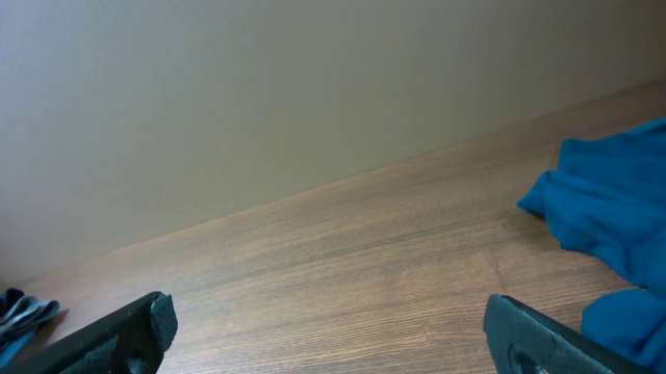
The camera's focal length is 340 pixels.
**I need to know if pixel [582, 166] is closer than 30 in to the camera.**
yes

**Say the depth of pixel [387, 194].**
That's 52 cm.

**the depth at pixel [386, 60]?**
Depth: 53 cm.

